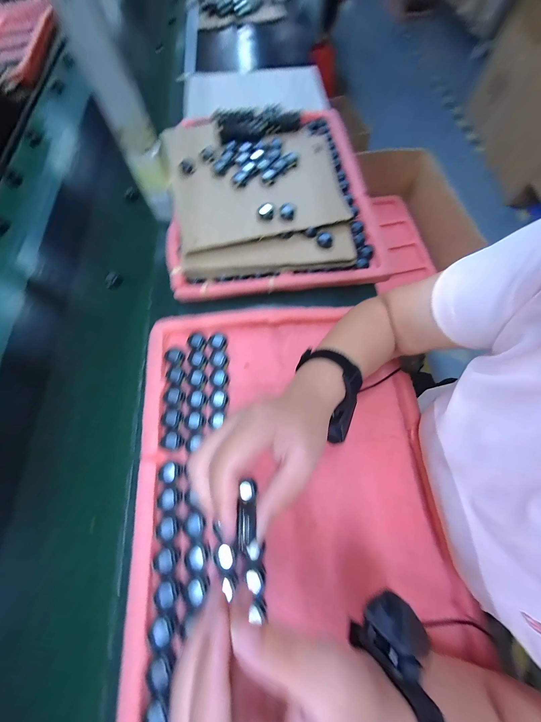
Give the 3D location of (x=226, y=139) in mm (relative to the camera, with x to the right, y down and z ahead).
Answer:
(-91, -459, 520)

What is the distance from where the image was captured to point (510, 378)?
8.17 inches

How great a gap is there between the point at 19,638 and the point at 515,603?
57.9cm

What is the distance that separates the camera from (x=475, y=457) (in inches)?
9.46

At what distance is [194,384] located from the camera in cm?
36.4

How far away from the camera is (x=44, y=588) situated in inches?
14.27

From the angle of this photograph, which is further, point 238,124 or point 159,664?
point 238,124

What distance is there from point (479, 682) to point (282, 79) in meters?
1.185

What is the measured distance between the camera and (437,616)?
0.278 metres

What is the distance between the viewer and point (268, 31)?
3.332 ft

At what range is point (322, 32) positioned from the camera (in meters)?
1.444

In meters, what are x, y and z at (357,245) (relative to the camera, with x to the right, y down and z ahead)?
(0.161, -0.213, 0.465)

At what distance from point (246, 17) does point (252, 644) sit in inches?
69.23

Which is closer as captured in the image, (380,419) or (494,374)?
(494,374)

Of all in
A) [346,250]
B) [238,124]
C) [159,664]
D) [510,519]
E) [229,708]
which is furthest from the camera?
[238,124]

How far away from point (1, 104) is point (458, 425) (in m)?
1.391

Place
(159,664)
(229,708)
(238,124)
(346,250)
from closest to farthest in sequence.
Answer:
1. (229,708)
2. (159,664)
3. (346,250)
4. (238,124)

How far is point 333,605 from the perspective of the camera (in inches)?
11.00

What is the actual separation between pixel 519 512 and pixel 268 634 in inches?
8.55

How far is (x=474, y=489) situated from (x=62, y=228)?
85.2 centimetres

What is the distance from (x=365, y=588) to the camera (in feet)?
0.949

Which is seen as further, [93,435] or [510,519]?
[93,435]

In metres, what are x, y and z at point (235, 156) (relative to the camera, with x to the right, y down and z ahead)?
(-0.071, -0.409, 0.504)
